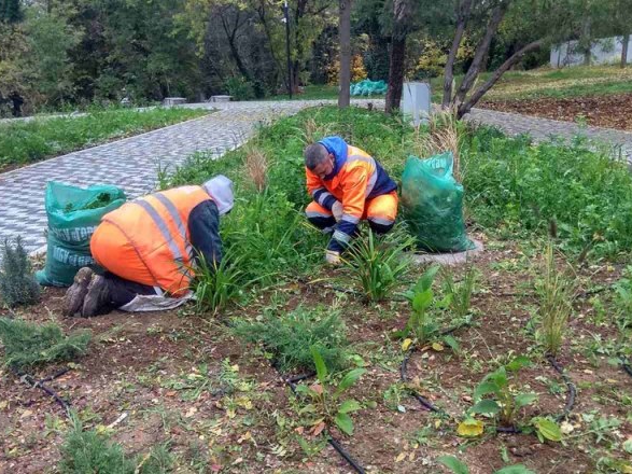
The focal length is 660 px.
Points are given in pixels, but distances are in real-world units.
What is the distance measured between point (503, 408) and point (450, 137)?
4.23 m

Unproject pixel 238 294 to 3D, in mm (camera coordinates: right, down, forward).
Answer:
(-514, 383, 4425)

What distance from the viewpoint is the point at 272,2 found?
29.4 metres

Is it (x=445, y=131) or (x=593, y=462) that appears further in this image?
(x=445, y=131)

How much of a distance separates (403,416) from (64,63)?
30.2m

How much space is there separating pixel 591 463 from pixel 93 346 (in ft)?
8.91

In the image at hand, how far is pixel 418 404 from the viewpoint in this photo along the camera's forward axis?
3268 mm

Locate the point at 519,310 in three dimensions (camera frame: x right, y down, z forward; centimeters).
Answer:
(133, 48, 429)

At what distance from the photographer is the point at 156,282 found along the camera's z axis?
4.33 m

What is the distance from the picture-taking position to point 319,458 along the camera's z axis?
115 inches

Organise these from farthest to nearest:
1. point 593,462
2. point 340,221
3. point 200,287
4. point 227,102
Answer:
1. point 227,102
2. point 340,221
3. point 200,287
4. point 593,462

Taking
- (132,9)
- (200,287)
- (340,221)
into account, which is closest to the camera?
(200,287)

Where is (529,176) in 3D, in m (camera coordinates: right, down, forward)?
(2.09, -0.60, 6.46)

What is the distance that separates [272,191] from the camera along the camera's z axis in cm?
613

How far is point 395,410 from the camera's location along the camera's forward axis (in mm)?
3226

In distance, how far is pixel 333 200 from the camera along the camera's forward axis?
521cm

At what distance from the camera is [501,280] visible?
485cm

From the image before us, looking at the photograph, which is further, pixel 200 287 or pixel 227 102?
pixel 227 102

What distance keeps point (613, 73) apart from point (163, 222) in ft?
80.4

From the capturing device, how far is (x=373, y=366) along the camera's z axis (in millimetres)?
3626

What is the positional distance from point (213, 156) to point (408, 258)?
6.28m

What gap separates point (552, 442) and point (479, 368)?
693 millimetres

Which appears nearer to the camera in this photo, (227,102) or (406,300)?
(406,300)
